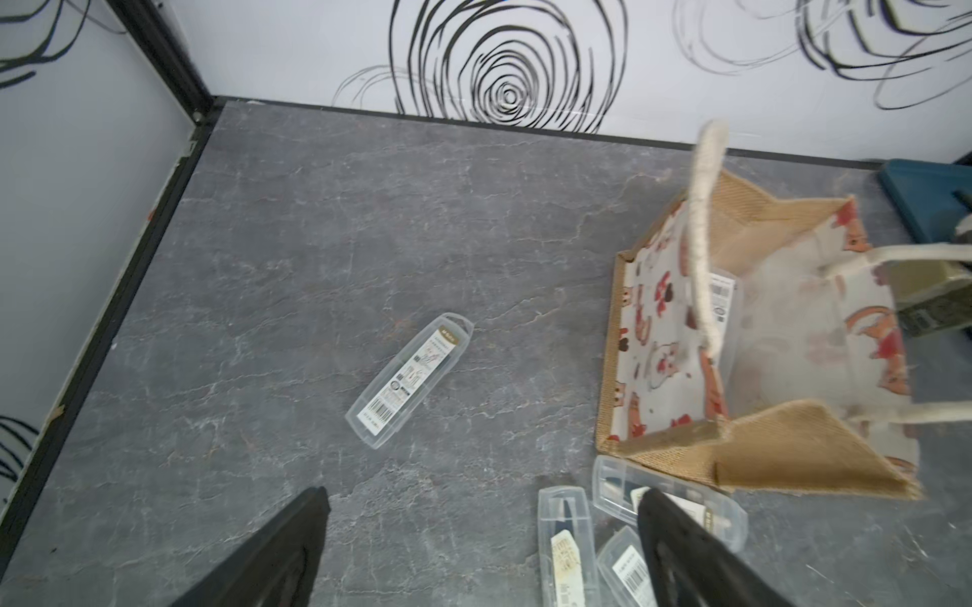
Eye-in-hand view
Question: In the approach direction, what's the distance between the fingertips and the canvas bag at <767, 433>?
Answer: 119 mm from the fingertips.

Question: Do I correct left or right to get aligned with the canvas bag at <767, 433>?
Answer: Right, judging by the image.

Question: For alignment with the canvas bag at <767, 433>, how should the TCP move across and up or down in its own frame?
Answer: It's 206 mm right and 100 mm down in the gripper's frame.

